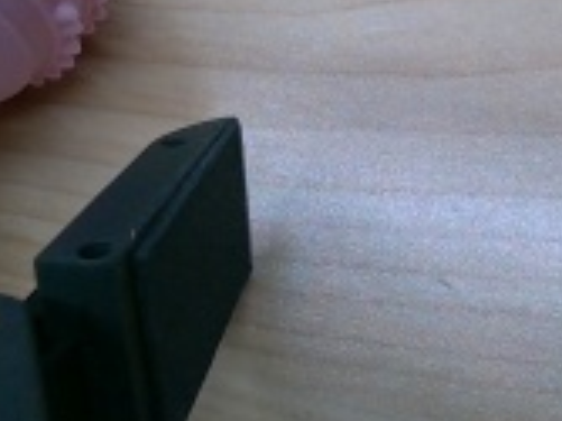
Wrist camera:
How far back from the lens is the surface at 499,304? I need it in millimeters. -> Depth: 97 millimeters.
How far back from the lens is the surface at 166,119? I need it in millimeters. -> Depth: 119 millimeters.
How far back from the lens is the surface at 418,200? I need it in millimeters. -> Depth: 106 millimeters.
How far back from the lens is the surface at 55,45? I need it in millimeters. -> Depth: 105 millimeters.
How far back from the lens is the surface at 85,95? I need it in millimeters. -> Depth: 123 millimeters.
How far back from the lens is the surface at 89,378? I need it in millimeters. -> Depth: 69 millimeters.
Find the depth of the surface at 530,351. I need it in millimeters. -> Depth: 94 millimeters.
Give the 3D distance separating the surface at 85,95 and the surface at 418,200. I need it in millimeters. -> The distance is about 56 millimeters.
